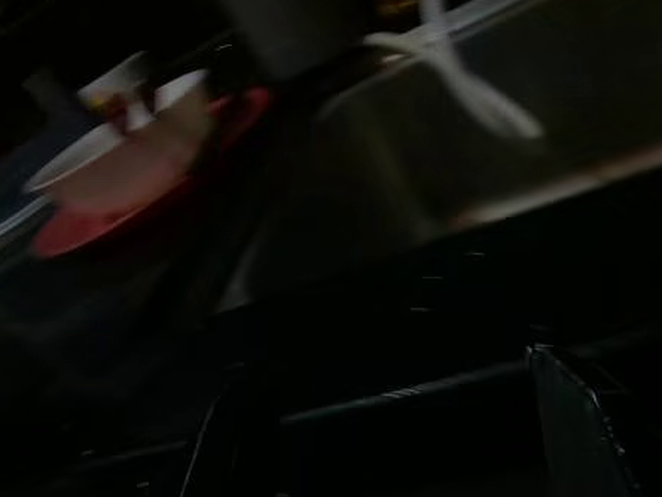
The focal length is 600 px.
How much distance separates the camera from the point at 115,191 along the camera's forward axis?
0.424 meters

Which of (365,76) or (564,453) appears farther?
(365,76)

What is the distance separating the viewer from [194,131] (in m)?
0.420

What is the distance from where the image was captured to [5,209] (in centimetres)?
68.7

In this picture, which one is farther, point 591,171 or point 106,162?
point 591,171

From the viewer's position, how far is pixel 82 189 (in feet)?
1.388

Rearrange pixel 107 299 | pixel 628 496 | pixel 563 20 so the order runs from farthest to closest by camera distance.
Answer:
pixel 563 20 > pixel 107 299 > pixel 628 496

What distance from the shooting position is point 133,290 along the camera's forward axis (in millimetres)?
334

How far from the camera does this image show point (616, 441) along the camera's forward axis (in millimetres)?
74

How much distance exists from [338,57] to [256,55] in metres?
0.076

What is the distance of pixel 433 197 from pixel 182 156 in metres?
0.251

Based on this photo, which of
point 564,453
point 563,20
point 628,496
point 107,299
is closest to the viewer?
point 628,496

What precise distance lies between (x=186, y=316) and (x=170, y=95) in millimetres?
270

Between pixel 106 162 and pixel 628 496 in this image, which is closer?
pixel 628 496

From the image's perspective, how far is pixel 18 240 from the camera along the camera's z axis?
61.1cm

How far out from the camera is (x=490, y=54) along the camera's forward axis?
0.512 m

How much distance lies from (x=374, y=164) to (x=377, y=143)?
0.019 meters

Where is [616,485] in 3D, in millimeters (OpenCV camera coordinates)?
(36, 29, 72)

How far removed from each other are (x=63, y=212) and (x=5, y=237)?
20.8 centimetres

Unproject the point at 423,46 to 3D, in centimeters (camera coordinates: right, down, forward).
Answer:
(7.9, -17.3, 52.2)

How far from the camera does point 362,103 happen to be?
548 millimetres

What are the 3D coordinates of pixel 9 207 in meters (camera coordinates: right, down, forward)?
(-0.353, -0.045, 0.686)

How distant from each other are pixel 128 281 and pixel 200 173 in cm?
9.3
